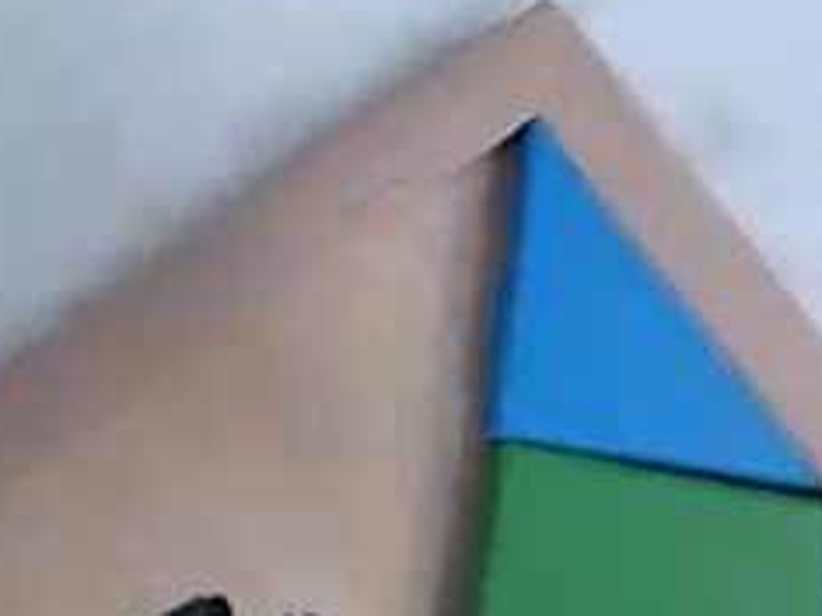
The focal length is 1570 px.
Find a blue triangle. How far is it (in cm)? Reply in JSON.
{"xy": [606, 365], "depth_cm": 15.2}
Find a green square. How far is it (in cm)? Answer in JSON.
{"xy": [652, 603], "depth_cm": 15.1}
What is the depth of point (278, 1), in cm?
16.4
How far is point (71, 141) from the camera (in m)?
0.161
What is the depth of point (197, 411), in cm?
15.7
